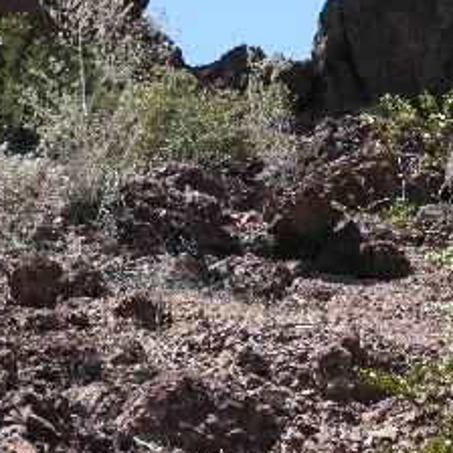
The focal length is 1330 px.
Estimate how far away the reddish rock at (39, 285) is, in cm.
725.4
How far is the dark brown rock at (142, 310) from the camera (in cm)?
735.5
